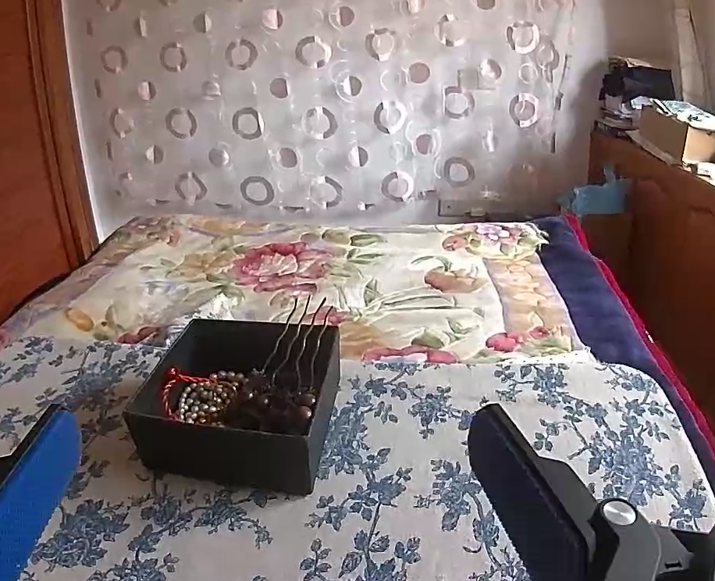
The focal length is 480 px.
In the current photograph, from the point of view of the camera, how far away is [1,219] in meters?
0.98

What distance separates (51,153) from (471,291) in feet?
4.01

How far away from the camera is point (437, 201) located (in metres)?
2.18

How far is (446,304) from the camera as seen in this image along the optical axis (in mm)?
1074

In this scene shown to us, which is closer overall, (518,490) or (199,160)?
(518,490)

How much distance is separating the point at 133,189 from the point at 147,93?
1.621ft

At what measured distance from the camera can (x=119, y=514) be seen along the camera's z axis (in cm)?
26.7

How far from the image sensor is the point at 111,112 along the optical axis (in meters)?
1.98

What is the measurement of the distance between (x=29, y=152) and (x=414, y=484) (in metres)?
1.31

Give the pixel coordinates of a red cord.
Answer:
(169, 384)

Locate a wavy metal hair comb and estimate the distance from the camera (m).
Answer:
(282, 404), 0.340 m

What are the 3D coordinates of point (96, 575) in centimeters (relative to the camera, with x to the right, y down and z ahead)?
(-14.9, 17.7, 22.3)

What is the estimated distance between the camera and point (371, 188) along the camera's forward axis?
216.0 centimetres

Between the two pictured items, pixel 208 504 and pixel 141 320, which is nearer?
pixel 208 504

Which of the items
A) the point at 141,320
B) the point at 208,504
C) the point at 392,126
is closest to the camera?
the point at 208,504

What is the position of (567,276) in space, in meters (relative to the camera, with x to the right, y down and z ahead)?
(0.553, -0.032, 1.178)

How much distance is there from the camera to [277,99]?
1.98 meters

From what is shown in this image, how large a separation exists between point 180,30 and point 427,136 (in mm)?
1207

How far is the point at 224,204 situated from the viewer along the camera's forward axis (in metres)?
2.20
